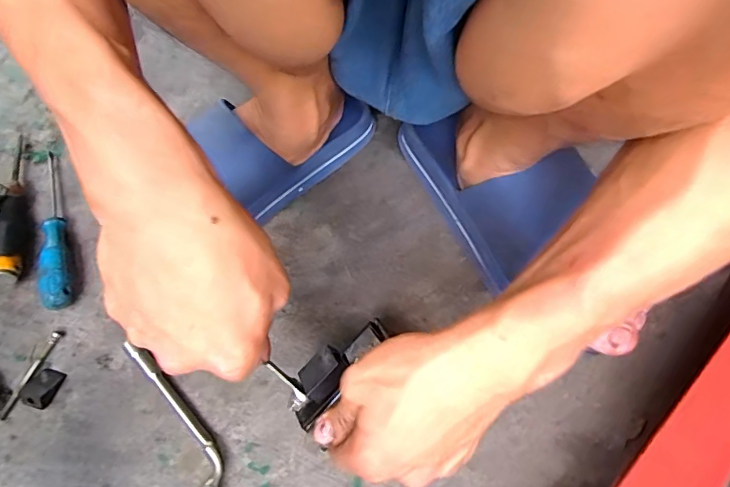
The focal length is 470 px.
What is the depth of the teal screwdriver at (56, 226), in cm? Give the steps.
Edge pixels: (48, 151), (58, 309)
Actual size parallel to the image plane ≈ 15.7 cm
Size in pixels = √((58 − 48)² + (309 − 151)²) = 158 px
Distance = focal length × actual size / size in pixels = 470 × 15.7 / 158 = 46.7 cm
